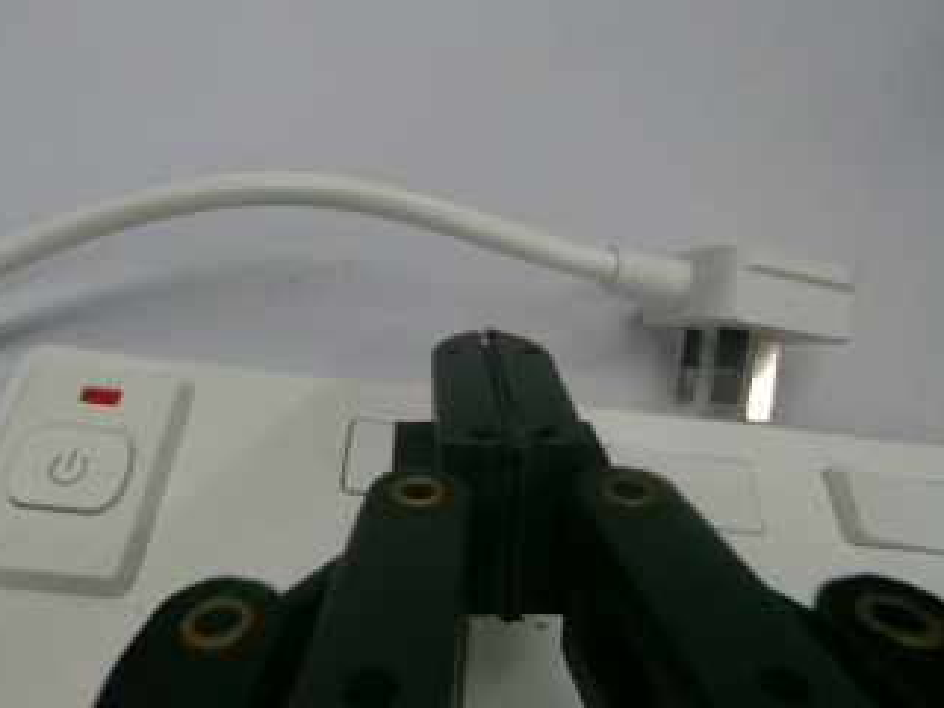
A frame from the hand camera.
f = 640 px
Q: To bring the plug to the power strip, should the robot move it toward the left or the right side of the image? Format: JSON
A: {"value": "left"}
Q: To get the power strip to the plug, which way does it have to go in the frame: down or up? Format: JSON
A: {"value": "up"}
Q: Measured against the plug, does the power button sit left or right in the frame? Format: JSON
A: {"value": "left"}
Q: Is the power button too wide for the jaws at an opening of 0.7 cm? Format: JSON
A: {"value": true}
Q: To get the plug to the power button, which way does it have to go in the frame: down or up? Format: JSON
A: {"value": "down"}
